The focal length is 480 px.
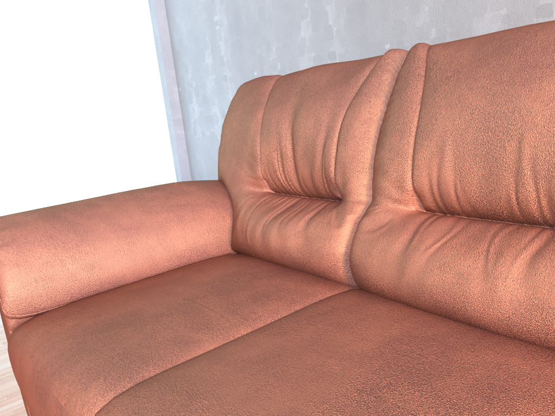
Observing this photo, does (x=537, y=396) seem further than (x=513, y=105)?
No

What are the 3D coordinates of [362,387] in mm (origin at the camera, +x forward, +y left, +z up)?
(688, -122, -257)

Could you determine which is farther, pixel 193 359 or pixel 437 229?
pixel 437 229

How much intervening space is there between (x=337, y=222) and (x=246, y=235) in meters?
0.33

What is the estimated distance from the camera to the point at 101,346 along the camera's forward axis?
918mm

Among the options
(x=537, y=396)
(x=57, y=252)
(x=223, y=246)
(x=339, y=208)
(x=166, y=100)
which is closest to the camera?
(x=537, y=396)

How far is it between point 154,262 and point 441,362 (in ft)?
2.85

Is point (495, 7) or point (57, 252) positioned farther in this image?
point (495, 7)

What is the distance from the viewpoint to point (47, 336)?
1.02 meters

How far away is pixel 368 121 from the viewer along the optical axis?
1114 mm

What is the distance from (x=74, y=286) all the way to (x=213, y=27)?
2524 millimetres

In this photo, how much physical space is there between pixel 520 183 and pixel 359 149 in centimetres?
38

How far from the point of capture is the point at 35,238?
3.99ft

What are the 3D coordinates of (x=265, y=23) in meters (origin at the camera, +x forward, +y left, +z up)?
(2.86, 0.07, 1.10)

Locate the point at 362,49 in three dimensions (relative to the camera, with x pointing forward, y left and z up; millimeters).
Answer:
(2341, -413, 775)

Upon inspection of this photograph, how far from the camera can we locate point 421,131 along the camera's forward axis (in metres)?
0.97

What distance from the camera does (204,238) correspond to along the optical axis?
145 centimetres

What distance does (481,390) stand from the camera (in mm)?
655

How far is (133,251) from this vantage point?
1324 millimetres

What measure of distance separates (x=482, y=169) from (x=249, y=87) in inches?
35.3

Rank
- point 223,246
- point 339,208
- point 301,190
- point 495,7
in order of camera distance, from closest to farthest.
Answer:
point 339,208
point 301,190
point 223,246
point 495,7

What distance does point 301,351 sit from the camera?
810 millimetres

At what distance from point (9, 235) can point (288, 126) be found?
769 mm
